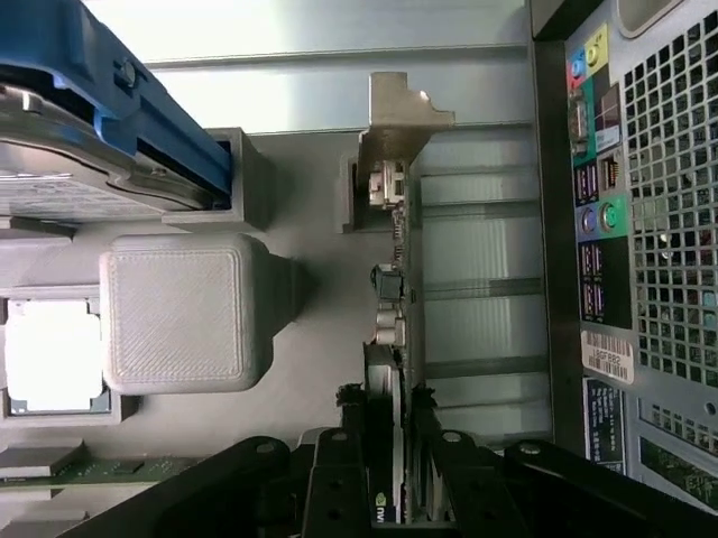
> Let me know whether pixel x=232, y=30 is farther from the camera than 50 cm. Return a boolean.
false
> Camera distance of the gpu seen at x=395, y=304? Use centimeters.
15.3 cm
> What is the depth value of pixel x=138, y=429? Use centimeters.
21.8 cm
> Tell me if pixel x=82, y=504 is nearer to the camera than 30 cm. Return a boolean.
true
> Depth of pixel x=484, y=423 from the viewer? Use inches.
8.8 in
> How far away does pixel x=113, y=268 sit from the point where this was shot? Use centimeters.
7.7 cm
